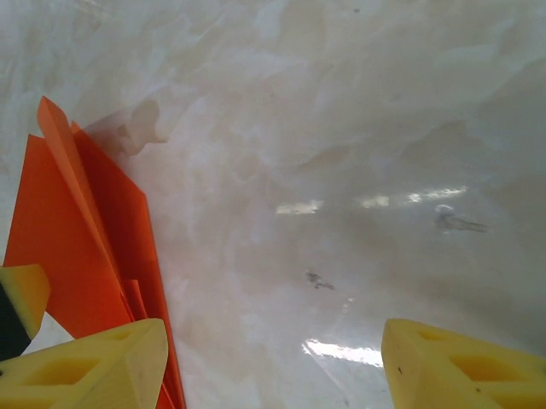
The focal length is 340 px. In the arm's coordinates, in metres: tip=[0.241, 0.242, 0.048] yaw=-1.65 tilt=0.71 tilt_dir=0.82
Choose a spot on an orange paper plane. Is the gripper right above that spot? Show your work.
Orange paper plane: at (80, 225)
Going straight down, the gripper lands at: (335, 297)
Gap right in the image: about -0.139 m
Gap up in the image: about 0.024 m
Image right, in the arm's axes = (cos(yaw), sin(yaw)) = (cos(-1.65), sin(-1.65)) = (-0.079, -0.997)
Image up, in the arm's axes = (-sin(yaw), cos(yaw)) = (0.997, -0.079)
Move = gap right * image right + gap up * image up = -0.139 * (-0.079, -0.997) + 0.024 * (0.997, -0.079) = (0.035, 0.137) m
New position = tip + move = (0.241, 0.242) + (0.035, 0.137) = (0.276, 0.379) m
Distance to move = sqrt(0.035^2 + 0.137^2) = 0.141 m
Lined up (within 0.02 m)? 0.141 >= 0.02, so no
